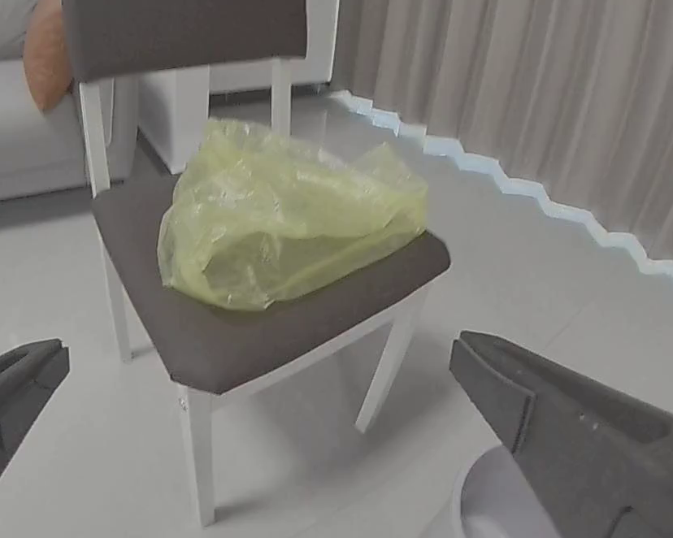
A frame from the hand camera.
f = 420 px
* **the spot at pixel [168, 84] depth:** 1132 millimetres
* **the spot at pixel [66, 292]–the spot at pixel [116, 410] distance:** 360 millimetres
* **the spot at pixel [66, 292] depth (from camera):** 912 millimetres
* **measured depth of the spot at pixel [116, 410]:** 742 millimetres
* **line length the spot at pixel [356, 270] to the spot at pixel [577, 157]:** 1366 millimetres
